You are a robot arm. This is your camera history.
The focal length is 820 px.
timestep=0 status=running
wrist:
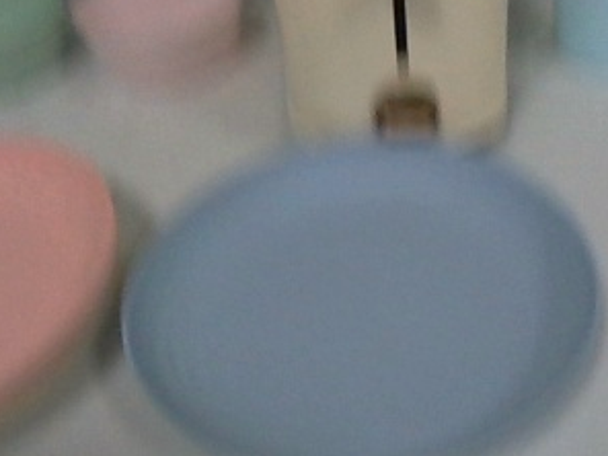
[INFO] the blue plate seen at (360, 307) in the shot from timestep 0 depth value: 443 millimeters
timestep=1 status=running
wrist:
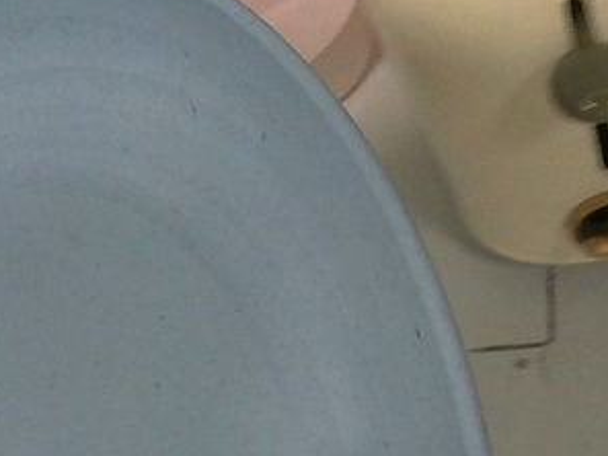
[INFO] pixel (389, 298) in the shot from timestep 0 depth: 445 millimeters
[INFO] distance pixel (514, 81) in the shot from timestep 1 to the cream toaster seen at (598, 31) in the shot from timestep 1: 29 millimeters
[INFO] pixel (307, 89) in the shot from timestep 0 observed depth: 463 millimeters
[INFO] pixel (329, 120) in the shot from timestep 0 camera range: 469 millimeters
